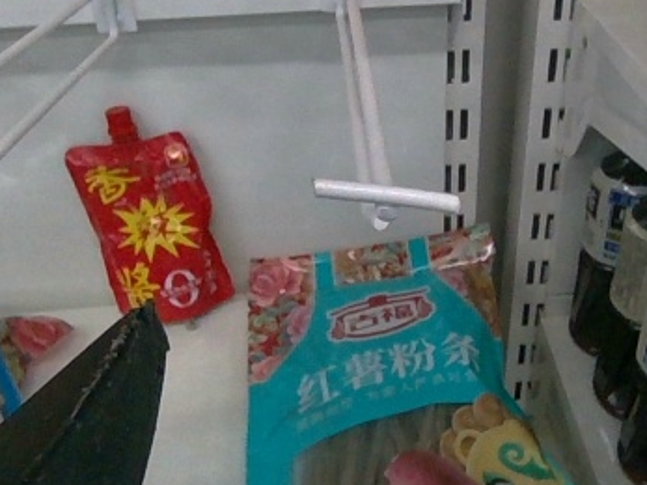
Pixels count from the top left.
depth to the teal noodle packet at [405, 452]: 43 centimetres
